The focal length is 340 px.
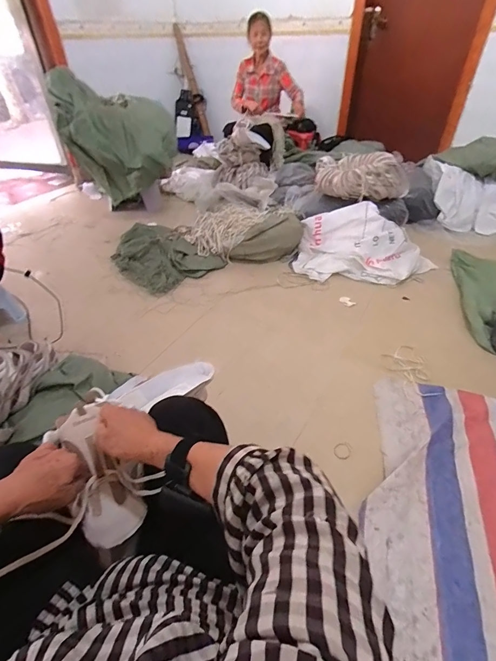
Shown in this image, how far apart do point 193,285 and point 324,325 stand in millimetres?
721

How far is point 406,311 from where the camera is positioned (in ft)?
5.001

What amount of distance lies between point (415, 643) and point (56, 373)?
1.256 meters

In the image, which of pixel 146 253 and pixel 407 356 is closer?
pixel 407 356

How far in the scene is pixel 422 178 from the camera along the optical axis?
2200 millimetres

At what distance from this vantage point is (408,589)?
74.6 centimetres

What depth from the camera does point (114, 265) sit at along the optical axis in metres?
2.040

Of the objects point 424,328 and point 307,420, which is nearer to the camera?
point 307,420

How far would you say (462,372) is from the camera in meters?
1.239

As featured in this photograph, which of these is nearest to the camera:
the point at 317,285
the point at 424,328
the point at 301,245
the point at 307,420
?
the point at 307,420

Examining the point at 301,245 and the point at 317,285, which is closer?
the point at 317,285

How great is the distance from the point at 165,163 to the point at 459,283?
1938mm

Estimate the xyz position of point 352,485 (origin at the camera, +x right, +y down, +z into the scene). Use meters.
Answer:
(0.287, 0.426, 0.941)

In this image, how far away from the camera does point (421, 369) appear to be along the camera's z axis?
1253 millimetres

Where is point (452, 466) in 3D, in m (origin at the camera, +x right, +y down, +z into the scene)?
(0.568, 0.379, 0.950)

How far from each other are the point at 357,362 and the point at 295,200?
4.662ft

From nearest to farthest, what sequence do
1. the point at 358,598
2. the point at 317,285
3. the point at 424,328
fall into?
the point at 358,598 < the point at 424,328 < the point at 317,285

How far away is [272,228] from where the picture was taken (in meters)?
1.832

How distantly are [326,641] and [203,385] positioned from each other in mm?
604

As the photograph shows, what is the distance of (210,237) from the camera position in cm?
197.6

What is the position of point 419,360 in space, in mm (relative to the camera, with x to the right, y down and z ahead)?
(645, 113, 1290)

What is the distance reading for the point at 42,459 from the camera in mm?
437

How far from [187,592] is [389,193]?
2049mm
